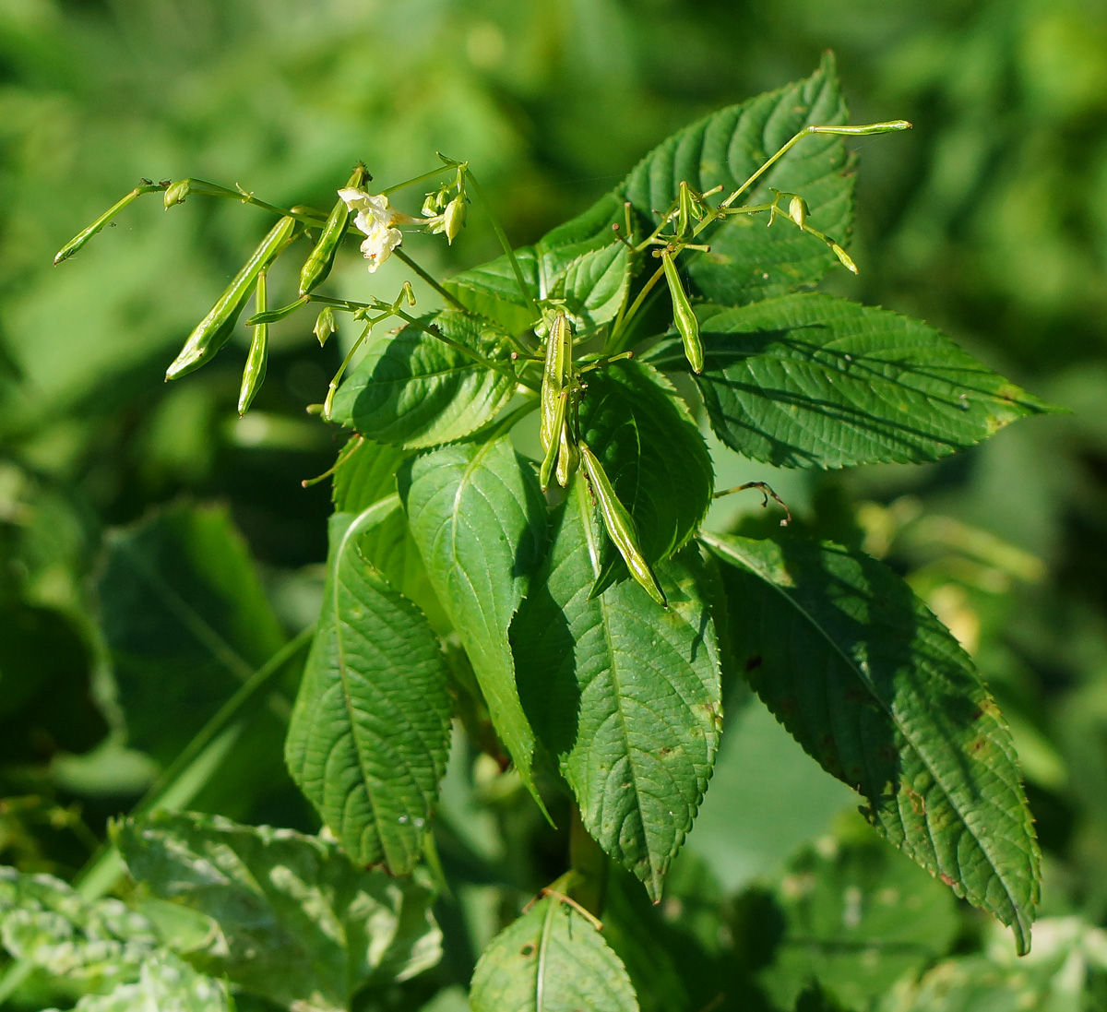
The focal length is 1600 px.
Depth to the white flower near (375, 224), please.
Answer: Approximately 19 cm
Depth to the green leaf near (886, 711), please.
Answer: Approximately 21 cm
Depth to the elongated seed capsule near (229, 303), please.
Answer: Approximately 19 cm
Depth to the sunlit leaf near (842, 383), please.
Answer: Approximately 21 cm
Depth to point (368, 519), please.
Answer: Approximately 22 cm
